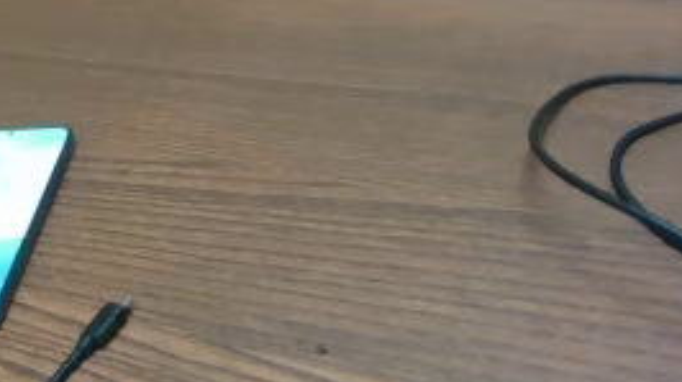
**Question:** Which of these two is further from the camera: the surface at x=252, y=324, the surface at x=396, y=70?
**Answer:** The surface at x=396, y=70 is more distant.

**Question:** Which of these two is further from the camera: the surface at x=303, y=52, the surface at x=562, y=308?
**Answer:** The surface at x=303, y=52 is more distant.

**Question:** What depth would a depth sensor at the camera report for the surface at x=55, y=293 in millimetres?
**Answer:** It's 364 millimetres away.

**Question:** Does the surface at x=567, y=329 sit beyond the 500 millimetres mark from the camera? Write 1 for yes and 0 for no.
**Answer:** 0

**Question:** What's the distance from my viewpoint to the surface at x=362, y=319 in millimetres?
**Answer:** The surface at x=362, y=319 sits about 353 millimetres away.

